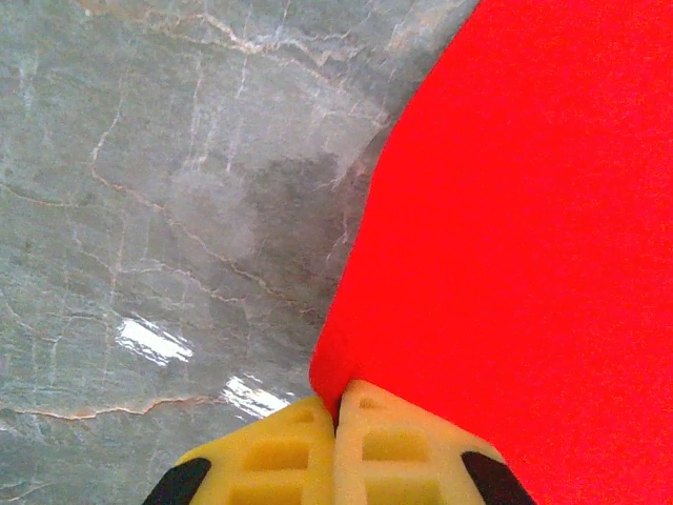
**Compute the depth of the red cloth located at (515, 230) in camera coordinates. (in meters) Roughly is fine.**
0.14

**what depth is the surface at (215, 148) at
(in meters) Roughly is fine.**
0.13

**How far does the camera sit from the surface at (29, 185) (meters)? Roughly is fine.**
0.12

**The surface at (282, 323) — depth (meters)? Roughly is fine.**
0.14

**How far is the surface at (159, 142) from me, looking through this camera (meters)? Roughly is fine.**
0.12

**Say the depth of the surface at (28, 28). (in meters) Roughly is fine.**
0.12

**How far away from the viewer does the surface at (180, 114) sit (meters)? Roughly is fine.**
0.12

